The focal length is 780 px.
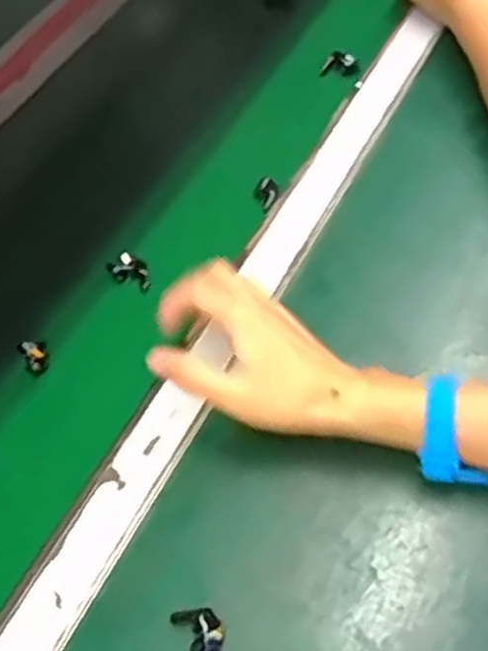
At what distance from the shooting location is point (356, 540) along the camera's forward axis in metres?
0.471

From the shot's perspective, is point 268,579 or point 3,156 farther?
point 3,156

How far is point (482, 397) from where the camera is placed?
0.461 meters

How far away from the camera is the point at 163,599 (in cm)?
45.7

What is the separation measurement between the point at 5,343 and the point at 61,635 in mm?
485

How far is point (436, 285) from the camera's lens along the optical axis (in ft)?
2.108

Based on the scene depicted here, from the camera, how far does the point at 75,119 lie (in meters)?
0.911

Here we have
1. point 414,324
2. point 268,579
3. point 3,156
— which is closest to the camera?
point 268,579

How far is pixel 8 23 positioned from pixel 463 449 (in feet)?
4.608

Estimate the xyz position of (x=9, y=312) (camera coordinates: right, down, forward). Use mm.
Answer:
(-256, -11, 889)

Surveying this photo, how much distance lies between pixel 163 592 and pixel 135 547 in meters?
0.032

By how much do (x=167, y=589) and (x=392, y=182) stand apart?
0.395 meters

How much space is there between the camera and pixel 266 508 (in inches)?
19.15

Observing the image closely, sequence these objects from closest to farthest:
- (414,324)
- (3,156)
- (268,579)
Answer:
(268,579) < (414,324) < (3,156)

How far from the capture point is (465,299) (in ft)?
2.081

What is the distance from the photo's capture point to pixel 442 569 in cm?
44.8

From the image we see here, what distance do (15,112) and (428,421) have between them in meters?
0.590

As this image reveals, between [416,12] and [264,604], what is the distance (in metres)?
0.625

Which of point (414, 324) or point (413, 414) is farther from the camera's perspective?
point (414, 324)

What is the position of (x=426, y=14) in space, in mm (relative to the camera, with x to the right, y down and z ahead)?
(184, -308, 799)

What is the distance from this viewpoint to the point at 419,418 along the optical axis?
471 mm

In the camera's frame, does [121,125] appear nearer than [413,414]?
No

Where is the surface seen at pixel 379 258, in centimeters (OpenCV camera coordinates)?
(11.2, -5.4, 64.5)
